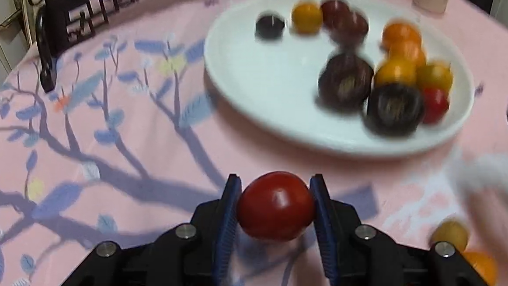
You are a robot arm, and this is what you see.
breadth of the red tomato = 3 cm
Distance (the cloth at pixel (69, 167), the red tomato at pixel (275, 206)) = 19 cm
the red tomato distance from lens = 10 cm
